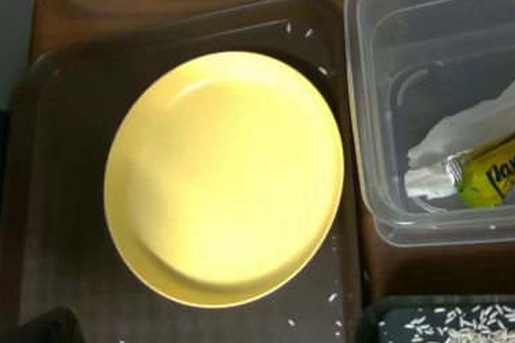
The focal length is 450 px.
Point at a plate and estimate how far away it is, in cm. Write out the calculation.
Location: (224, 171)
Opposite edges: (165, 296), (281, 64)
Apparent span = sqrt((281 - 165)**2 + (296 - 64)**2) = 259 px
Real span ~ 18.5 cm
Distance from the camera = focal length * real span / apparent span = 450 * 18.5 / 259 = 32.1 cm
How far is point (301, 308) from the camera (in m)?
0.300
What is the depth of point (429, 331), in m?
0.275
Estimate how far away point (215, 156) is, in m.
0.338
